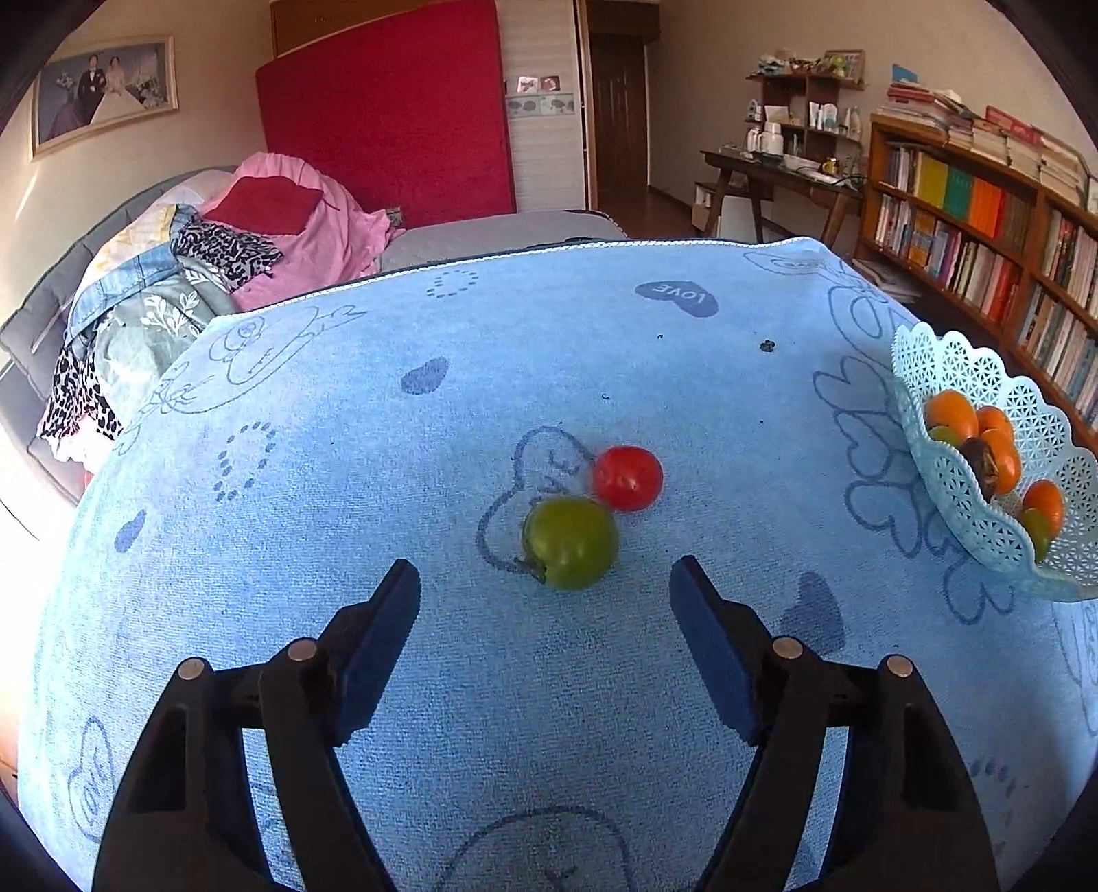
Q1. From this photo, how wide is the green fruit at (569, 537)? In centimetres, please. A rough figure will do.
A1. 3

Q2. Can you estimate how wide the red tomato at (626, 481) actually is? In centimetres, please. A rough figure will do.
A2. 3

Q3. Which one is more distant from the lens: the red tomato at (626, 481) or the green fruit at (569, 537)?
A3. red tomato

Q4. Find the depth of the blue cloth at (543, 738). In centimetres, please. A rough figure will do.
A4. 12

